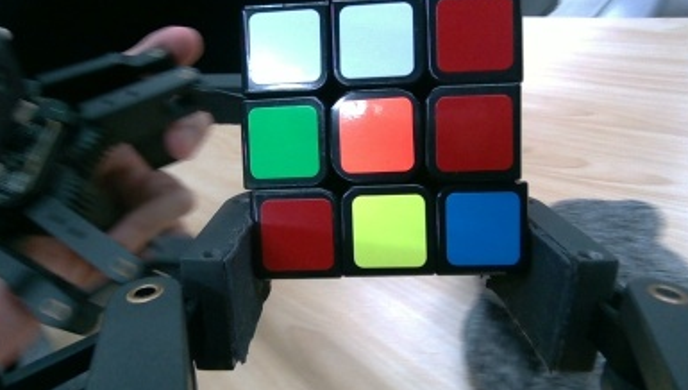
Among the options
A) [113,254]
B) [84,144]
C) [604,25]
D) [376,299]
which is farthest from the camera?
[604,25]

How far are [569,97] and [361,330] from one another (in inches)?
10.91

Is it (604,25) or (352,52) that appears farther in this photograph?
(604,25)

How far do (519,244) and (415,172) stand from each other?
0.088ft

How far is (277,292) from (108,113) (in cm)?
16.9

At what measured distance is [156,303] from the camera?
0.064m

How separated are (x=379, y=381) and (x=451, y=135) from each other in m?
0.178

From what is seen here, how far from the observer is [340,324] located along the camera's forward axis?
24.9 centimetres

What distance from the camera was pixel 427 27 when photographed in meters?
0.081

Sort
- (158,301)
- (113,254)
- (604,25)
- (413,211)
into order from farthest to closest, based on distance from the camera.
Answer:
(604,25) > (113,254) > (413,211) > (158,301)

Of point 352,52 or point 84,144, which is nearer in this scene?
point 352,52

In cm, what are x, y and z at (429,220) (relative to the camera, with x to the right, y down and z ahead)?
(1.9, 0.6, 8.4)

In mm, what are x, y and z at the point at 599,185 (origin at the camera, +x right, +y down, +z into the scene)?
(178, -7, 267)

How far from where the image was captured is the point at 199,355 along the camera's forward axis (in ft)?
0.236

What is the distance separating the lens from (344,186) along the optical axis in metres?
0.089

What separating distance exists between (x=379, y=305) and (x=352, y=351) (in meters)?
0.034

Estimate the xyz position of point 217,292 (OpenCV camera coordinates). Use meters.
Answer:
(-0.023, 0.017, 0.069)

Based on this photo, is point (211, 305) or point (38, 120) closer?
point (211, 305)

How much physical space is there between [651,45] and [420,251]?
425 millimetres

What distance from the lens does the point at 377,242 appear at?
0.086 metres

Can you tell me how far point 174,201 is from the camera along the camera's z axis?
0.208m

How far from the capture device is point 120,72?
169 mm

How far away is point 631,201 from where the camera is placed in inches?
9.79
